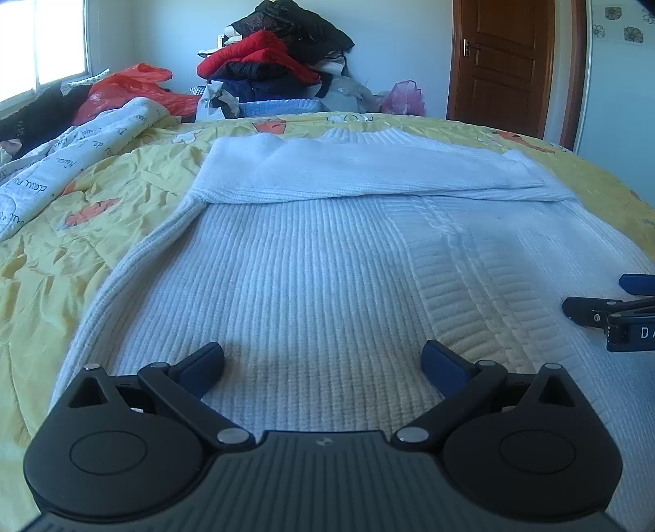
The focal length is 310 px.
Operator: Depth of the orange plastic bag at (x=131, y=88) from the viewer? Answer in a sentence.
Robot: The depth at the orange plastic bag at (x=131, y=88) is 25.9 inches.
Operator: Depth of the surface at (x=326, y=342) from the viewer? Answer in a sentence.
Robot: The depth at the surface at (x=326, y=342) is 5.7 inches.
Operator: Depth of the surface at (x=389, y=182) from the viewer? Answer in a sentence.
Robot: The depth at the surface at (x=389, y=182) is 10.3 inches.
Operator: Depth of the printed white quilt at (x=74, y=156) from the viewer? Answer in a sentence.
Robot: The depth at the printed white quilt at (x=74, y=156) is 13.5 inches.
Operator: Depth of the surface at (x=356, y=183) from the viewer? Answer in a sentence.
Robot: The depth at the surface at (x=356, y=183) is 10.3 inches.
